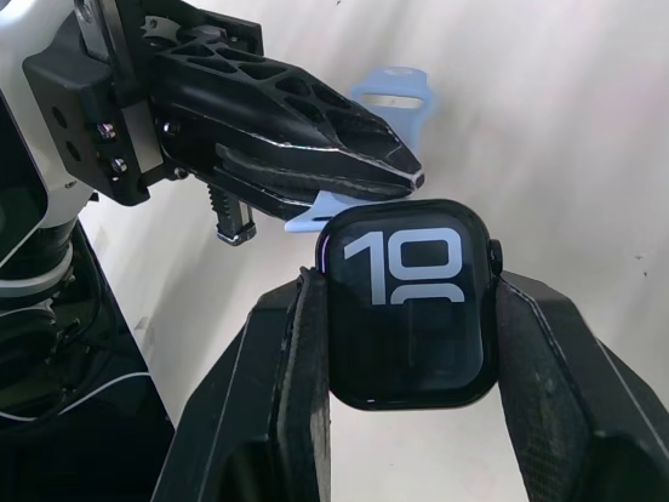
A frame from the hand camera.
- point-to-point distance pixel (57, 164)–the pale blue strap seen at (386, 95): 3.9 inches
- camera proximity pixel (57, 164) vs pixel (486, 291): pixel (486, 291)
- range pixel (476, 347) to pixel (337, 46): 8.2 inches
